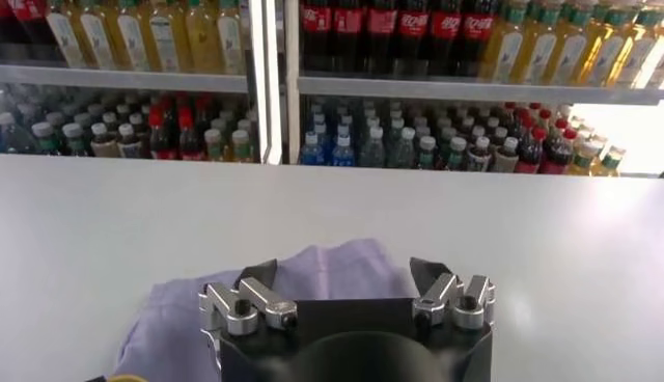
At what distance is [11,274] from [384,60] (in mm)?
754

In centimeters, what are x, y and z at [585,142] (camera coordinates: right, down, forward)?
(66.0, -13.9, 90.0)

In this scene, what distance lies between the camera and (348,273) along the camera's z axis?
0.744ft

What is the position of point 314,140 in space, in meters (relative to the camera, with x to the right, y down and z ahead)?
(-0.054, -0.142, 0.893)

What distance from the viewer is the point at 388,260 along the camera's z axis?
0.237 m

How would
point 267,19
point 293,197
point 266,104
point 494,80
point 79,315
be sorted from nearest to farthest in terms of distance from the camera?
point 79,315 < point 293,197 < point 267,19 < point 266,104 < point 494,80

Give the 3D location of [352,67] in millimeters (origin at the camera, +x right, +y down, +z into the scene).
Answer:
(38, -298, 805)

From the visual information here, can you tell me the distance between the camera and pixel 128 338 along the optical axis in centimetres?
18.2

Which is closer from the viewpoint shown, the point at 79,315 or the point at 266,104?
the point at 79,315

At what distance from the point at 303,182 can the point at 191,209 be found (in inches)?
3.76

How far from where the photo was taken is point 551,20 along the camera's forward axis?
2.409 feet

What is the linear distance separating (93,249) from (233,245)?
0.093 metres

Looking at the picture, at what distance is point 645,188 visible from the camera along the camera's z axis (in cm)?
32.8

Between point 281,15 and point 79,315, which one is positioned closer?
point 79,315

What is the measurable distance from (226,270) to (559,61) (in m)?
0.880

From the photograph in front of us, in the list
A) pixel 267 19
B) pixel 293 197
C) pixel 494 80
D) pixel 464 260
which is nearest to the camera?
pixel 464 260

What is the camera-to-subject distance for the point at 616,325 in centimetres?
20.2

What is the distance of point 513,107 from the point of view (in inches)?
39.71

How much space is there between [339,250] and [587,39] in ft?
2.784

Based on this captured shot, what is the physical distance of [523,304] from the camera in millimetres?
211

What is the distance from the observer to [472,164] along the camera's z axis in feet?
2.906

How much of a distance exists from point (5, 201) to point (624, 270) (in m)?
0.462

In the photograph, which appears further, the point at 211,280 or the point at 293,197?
the point at 293,197
